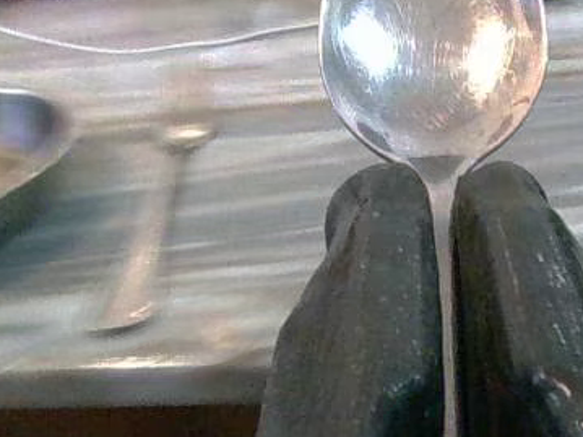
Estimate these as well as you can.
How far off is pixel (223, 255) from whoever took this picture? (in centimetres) roughly 26.8 centimetres
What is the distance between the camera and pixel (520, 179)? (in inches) roughly 3.7 inches
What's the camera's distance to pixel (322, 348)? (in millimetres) roughly 63 millimetres
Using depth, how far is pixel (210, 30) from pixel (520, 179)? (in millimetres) roughly 480 millimetres
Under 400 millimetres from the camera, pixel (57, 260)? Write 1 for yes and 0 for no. 1
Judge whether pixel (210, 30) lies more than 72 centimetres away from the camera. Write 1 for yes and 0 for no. 0
